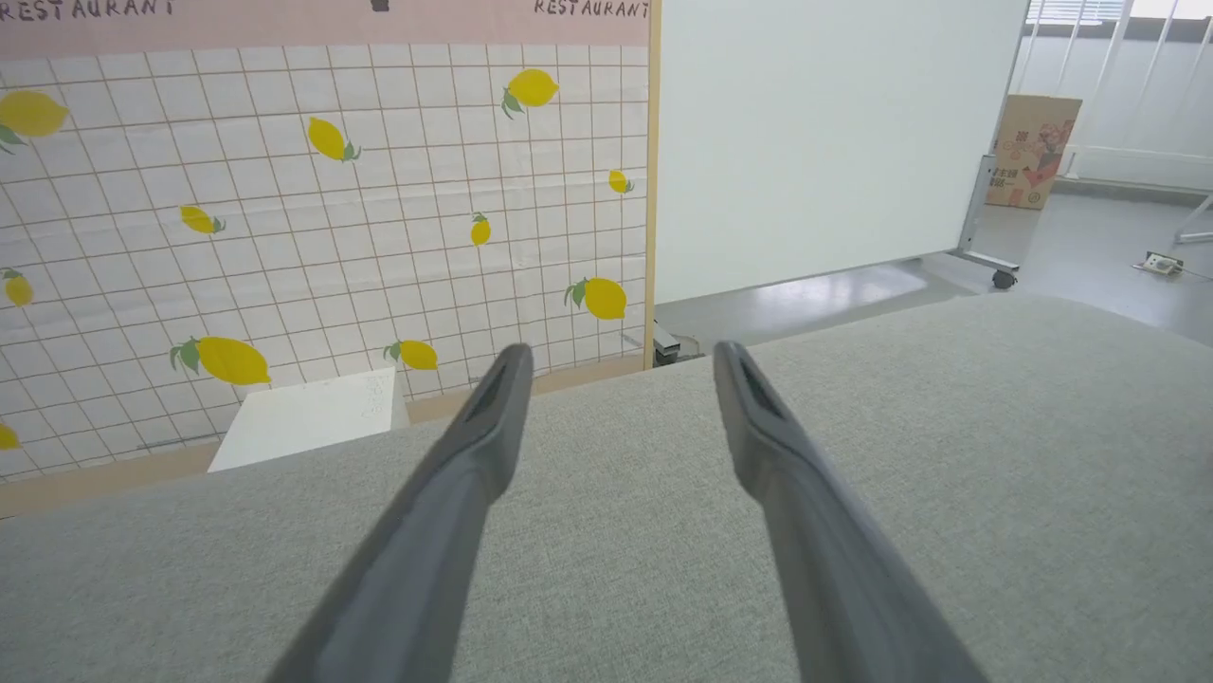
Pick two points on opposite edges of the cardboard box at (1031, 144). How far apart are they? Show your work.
Real span: about 47.4 cm
Edges: (1014, 206), (1045, 96)
Span in the image = sqrt((1045 - 1014)^2 + (206 - 96)^2) = 114 px
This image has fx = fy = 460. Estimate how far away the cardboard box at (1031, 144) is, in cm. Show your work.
Distance = focal length * real span / span in the image = 460 * 47.4 / 114 = 191.3 cm
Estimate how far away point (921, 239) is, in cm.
138.8
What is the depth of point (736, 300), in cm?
134.1
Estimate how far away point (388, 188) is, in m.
0.66
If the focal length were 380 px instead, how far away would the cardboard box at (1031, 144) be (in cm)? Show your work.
Distance = focal length * real span / span in the image = 380 * 47.4 / 114 = 158.0 cm
